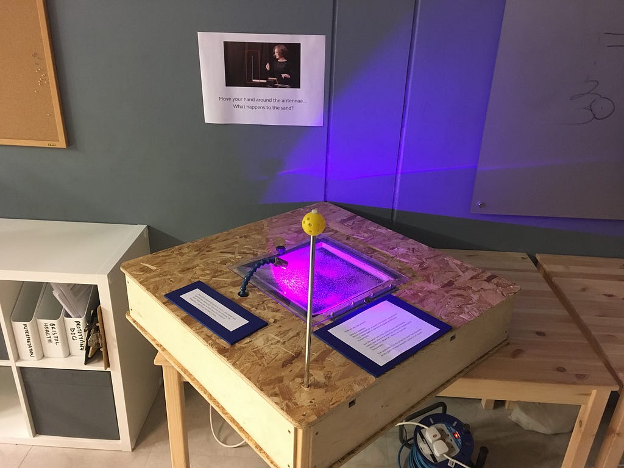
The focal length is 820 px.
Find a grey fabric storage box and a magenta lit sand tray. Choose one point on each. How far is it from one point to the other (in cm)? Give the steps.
Grey fabric storage box: at (72, 402), depth ≈ 307.3 cm
Magenta lit sand tray: at (330, 279), depth ≈ 254.1 cm
Difference across the image ≈ 107.6 cm
Depth difference = 307.3 − 254.1 = 53.2 cm
Total distance = √(difference across the image² + depth difference²) = √(107.6² + 53.2²) = 120.0 cm
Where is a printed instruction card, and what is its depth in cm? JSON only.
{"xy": [382, 333], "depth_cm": 231.6}
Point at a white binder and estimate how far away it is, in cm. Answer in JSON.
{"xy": [27, 321], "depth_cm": 299.3}
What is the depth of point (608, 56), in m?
2.829
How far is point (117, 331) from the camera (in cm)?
295.0
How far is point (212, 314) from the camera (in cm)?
235.7
